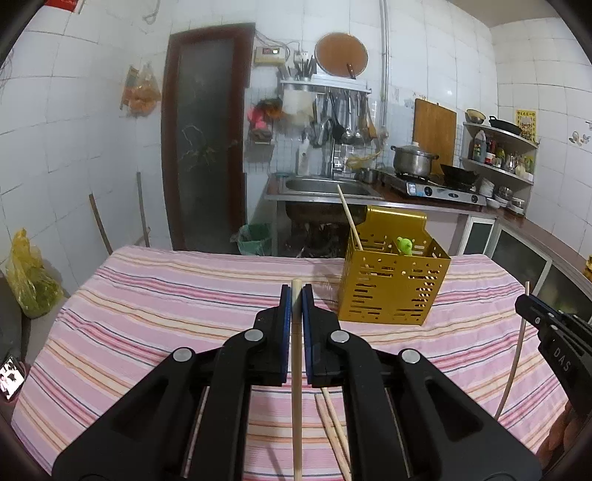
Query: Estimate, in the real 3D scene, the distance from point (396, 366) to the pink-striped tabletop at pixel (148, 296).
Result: 41 centimetres.
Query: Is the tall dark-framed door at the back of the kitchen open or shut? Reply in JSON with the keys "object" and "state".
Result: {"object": "door", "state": "shut"}
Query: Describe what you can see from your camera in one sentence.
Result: Your black gripper reaches over a table with a striped cloth, where there are thin sticks and a yellow perforated basket with a small green object, in a white-tiled kitchen with a sink, a stove and hanging utensils behind.
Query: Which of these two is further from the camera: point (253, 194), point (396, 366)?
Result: Point (253, 194).
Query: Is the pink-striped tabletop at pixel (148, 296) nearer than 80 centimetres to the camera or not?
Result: Yep.
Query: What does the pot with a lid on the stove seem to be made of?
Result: The pot seems to be made of shiny metal, probably stainless steel.
